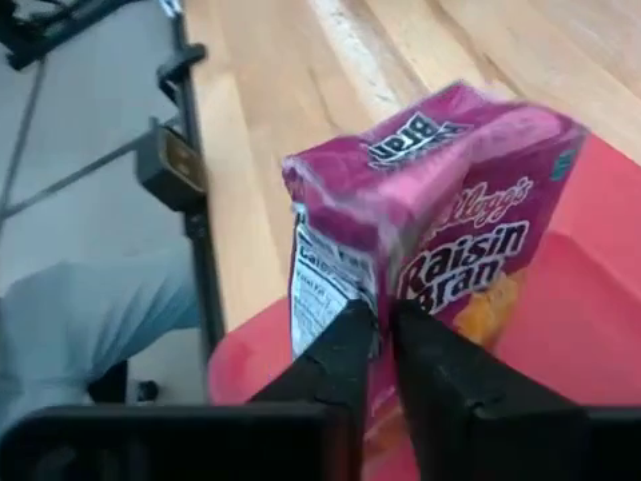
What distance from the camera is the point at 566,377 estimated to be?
7.52 inches

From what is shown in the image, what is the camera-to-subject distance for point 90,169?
222.8 cm

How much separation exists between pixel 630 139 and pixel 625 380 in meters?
0.134

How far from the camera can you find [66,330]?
69.6 centimetres

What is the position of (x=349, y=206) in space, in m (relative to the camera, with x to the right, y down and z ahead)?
(0.007, -0.008, 0.098)

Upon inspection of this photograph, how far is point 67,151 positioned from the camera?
95.34 inches

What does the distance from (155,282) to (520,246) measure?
76.0 cm

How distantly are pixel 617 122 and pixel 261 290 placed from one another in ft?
0.775

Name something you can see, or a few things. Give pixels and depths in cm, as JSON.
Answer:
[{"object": "pink carton", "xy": [444, 213], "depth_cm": 10.3}]

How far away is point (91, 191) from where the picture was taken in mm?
2113

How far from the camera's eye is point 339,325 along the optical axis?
0.289 ft

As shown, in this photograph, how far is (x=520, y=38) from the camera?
11.87 inches

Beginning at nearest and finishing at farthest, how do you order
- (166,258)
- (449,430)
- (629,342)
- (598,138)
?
(449,430) < (629,342) < (598,138) < (166,258)

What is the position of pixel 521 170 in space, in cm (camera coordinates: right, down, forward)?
(5.1, -1.8, 10.9)

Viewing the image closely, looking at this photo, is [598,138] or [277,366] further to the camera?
[598,138]

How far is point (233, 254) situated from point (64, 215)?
7.001 ft

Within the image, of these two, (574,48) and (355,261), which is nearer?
(355,261)

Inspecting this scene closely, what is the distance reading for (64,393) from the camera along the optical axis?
0.684 metres
